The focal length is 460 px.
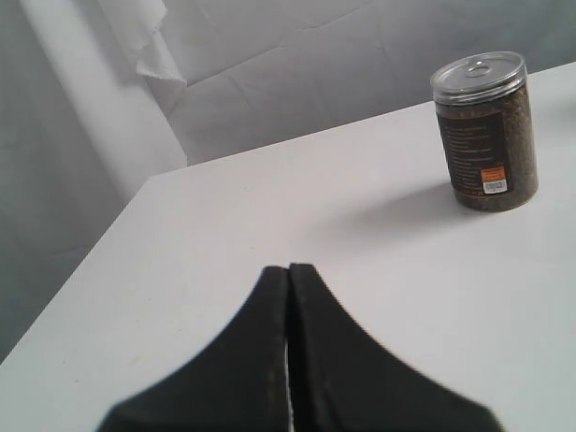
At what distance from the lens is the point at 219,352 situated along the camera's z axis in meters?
0.076

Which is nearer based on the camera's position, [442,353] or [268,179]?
[442,353]

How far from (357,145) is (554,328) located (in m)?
0.342

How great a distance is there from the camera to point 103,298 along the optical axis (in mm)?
514

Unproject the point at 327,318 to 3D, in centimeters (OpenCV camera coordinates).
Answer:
(0.8, 2.0, 8.9)

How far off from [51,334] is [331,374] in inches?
19.97

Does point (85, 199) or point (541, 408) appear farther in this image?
point (85, 199)

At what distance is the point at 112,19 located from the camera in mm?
683

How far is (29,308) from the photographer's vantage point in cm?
105.2

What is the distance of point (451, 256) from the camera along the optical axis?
14.96 inches

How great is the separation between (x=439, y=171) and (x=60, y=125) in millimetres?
640

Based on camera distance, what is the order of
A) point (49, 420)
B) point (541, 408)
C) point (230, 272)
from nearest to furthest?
point (541, 408) < point (49, 420) < point (230, 272)

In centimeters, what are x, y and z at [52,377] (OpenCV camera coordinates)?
(-21.9, 15.0, 44.0)

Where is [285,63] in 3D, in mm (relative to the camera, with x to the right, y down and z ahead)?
(-4, -255, 758)

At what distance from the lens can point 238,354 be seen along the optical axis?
7.5 centimetres

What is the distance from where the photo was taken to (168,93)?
795 mm

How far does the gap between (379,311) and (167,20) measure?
0.588 meters

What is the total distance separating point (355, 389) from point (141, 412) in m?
0.028

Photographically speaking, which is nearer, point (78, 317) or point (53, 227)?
point (78, 317)

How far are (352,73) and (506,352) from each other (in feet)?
1.849

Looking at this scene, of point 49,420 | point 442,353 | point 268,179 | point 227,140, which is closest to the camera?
point 442,353

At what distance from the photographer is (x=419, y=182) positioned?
0.477 m

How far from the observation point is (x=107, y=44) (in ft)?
2.344
